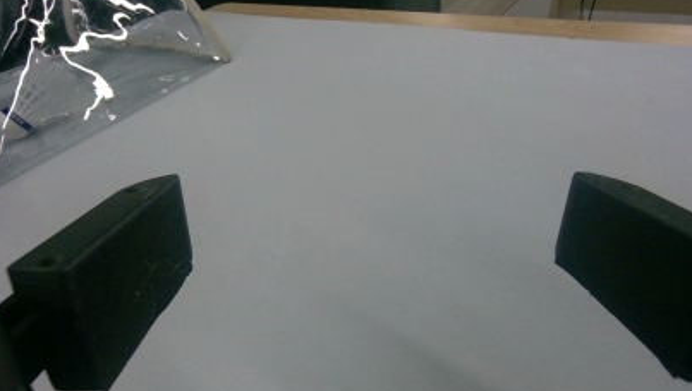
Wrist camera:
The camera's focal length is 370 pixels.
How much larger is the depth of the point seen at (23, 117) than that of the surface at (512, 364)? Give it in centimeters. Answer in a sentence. The distance from the camera to the point seen at (23, 117) exceeds that to the surface at (512, 364) by 21.5 centimetres.
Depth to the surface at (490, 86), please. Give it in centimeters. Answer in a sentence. The surface at (490, 86) has a depth from the camera of 28.3 centimetres.
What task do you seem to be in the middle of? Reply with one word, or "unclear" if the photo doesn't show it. Unclear
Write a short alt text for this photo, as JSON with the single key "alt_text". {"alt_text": "Two dark gripper fingers held open over a plain pale tabletop, with a clear plastic bag at the upper left."}
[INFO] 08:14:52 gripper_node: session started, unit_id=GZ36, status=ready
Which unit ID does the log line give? The unit ID in the log line is GZ36.
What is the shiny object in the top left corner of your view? It is a clear plastic bag.
